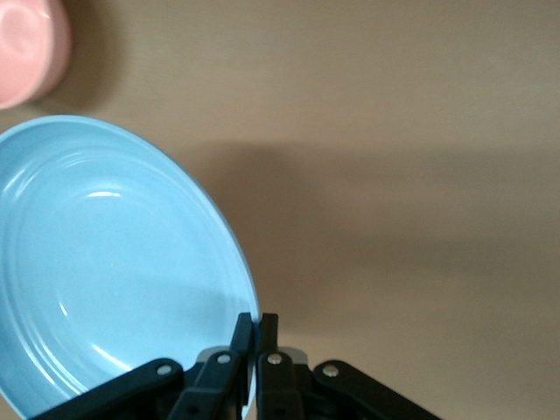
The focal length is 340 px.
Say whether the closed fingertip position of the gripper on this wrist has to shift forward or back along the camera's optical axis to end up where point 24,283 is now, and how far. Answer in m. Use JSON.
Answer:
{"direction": "forward", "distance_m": 0.019}

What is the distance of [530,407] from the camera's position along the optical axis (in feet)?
1.27

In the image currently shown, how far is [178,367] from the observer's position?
111mm

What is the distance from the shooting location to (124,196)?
0.16 meters

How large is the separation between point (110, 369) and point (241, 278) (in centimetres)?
10.0

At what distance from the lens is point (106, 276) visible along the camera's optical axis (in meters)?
0.18

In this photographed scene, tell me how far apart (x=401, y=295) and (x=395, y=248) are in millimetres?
54

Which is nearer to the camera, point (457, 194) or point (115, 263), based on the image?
point (115, 263)

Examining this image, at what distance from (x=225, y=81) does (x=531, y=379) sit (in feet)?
1.50

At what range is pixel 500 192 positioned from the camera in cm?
31.9

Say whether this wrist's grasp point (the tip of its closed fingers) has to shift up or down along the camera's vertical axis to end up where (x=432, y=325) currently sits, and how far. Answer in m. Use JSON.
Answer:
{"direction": "down", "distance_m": 0.063}

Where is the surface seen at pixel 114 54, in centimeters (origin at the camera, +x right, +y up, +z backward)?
(-15.7, 14.6, -31.3)

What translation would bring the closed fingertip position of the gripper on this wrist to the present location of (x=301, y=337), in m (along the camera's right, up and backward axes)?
(0.032, -0.081, -0.215)

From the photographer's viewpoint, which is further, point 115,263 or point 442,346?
point 442,346

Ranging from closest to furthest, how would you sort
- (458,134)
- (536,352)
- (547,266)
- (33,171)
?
1. (33,171)
2. (458,134)
3. (547,266)
4. (536,352)

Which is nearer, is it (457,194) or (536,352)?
(457,194)

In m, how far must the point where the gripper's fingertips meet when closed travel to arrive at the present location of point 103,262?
0.09

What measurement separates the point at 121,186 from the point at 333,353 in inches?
12.25

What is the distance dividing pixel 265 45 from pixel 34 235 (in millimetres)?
233

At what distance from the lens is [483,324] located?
0.36 metres

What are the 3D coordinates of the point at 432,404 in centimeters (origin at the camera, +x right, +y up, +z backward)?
(17.7, -22.8, -39.5)

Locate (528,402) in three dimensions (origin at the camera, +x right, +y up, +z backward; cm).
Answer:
(28.2, -21.9, -38.4)

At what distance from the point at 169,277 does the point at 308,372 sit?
0.291 feet

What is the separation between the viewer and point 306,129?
31.6 cm

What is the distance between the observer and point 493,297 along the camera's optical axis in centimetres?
35.0

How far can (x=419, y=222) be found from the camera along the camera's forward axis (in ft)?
1.09

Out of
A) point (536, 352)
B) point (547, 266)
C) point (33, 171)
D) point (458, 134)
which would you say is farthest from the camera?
point (536, 352)
